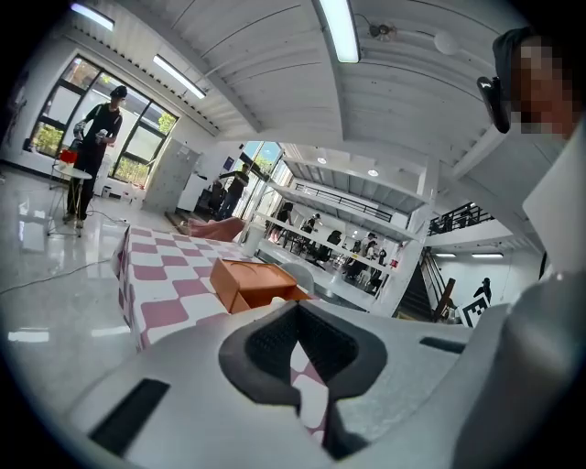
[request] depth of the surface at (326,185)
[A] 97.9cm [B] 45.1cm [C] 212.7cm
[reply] [C] 212.7cm
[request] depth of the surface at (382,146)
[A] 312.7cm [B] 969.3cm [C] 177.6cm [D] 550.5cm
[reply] [C] 177.6cm
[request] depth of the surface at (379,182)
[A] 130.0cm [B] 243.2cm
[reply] [A] 130.0cm
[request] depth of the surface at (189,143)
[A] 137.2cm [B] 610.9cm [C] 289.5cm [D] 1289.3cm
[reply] [C] 289.5cm
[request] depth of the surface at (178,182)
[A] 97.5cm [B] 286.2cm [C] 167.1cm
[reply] [B] 286.2cm
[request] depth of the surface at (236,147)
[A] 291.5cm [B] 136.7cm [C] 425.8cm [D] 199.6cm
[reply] [C] 425.8cm
